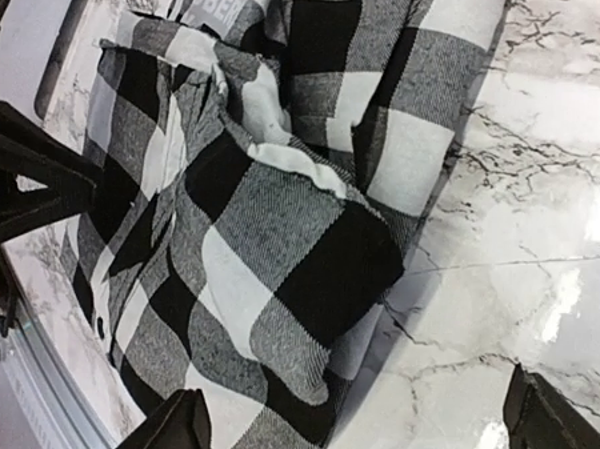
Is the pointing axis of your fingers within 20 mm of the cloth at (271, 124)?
No.

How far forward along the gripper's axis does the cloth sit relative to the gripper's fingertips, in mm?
95 mm.

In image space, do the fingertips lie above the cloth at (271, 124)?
No.

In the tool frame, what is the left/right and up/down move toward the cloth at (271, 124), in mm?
Left 26 mm, up 35 mm.

